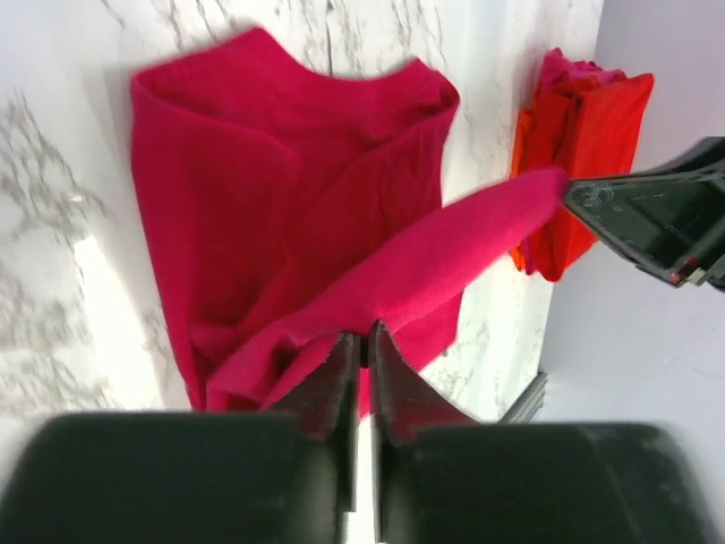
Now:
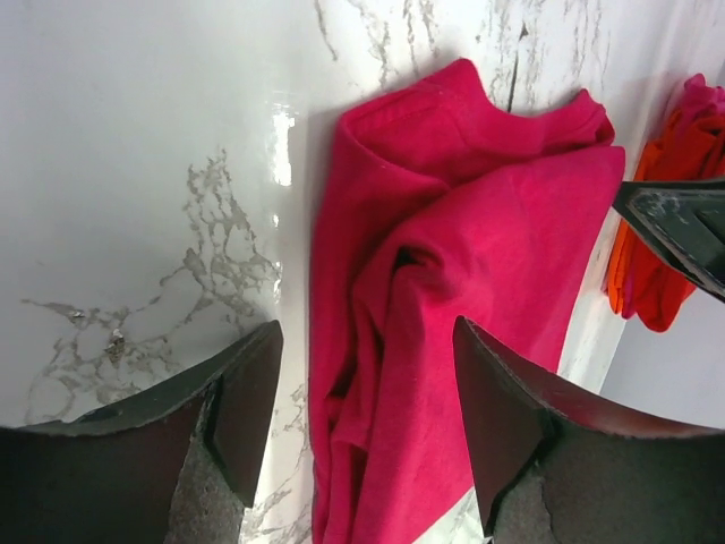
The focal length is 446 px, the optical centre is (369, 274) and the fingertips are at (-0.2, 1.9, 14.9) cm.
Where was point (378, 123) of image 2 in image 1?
[176, 81]
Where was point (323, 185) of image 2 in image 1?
[132, 129]
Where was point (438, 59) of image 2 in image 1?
[237, 28]
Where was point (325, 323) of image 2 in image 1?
[172, 259]
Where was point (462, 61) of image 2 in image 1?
[256, 31]
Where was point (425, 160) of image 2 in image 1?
[234, 110]
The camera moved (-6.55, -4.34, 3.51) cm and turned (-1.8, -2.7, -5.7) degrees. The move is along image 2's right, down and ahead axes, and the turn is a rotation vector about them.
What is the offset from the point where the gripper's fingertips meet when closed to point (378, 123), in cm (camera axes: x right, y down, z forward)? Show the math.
Match in image 1: (176, 81)
Lens distortion: small
Without the rotation = (176, 81) rotated by (1.8, 2.7, 5.7) degrees = (218, 51)
Disparity in x = 218 − 378 = -160 px
Pixels from centre = 218 − 369 = -151 px
Depth = (focal length × move right − pixels from centre × move ahead) ÷ disparity = (446 × (-6.55) − (-151) × 3.51) ÷ (-160) = (-2921.3 − (-530.01)) ÷ (-160) = -2391.29 ÷ (-160) = 14.9 cm
Right of the camera = (x − centre x) × depth ÷ focal length = (378 − 369) × 14.9 ÷ 446 = 0.3 cm
Down from the camera = (y − centre y) × depth ÷ focal length = (123 − 274) × 14.9 ÷ 446 = -5.0 cm
From the fingertips = (right, down, depth) − fingertips = (0.3, -5.0, 14.9) − (-0.2, 1.9, 14.9) = (0.5, -6.9, 0.0) cm
Would the fingertips close on that exact spot? no
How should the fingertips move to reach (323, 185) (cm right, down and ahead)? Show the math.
Match in image 1: (132, 129)
Lens distortion: small
Without the rotation = (132, 129) rotated by (1.8, 2.7, 5.7) degrees = (172, 95)
Disparity in x = 172 − 323 = -151 px
Pixels from centre = 172 − 369 = -197 px
Depth = (focal length × move right − pixels from centre × move ahead) ÷ disparity = (446 × (-6.55) − (-197) × 3.51) ÷ (-151) = (-2921.3 − (-691.47)) ÷ (-151) = -2229.83 ÷ (-151) = 14.8 cm
Right of the camera = (x − centre x) × depth ÷ focal length = (323 − 369) × 14.8 ÷ 446 = -1.5 cm
Down from the camera = (y − centre y) × depth ÷ focal length = (185 − 274) × 14.8 ÷ 446 = -3.0 cm
From the fingertips = (right, down, depth) − fingertips = (-1.5, -3.0, 14.8) − (-0.2, 1.9, 14.9) = (-1.3, -4.9, -0.1) cm
Would the fingertips close on that exact spot? no
